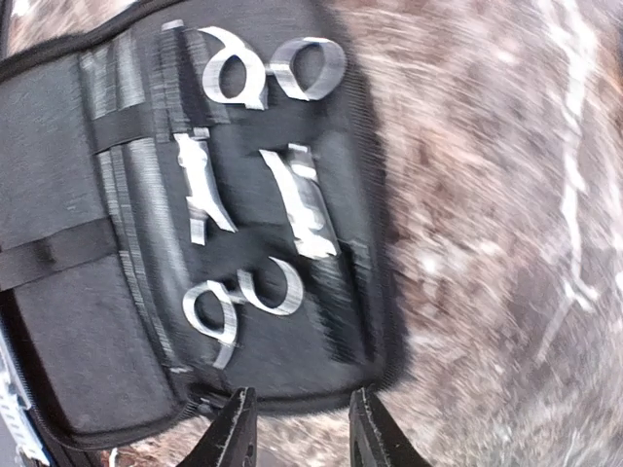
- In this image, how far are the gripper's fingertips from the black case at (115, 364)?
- 11.4 cm.
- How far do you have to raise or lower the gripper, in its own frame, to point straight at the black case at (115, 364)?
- 3.8 cm down.
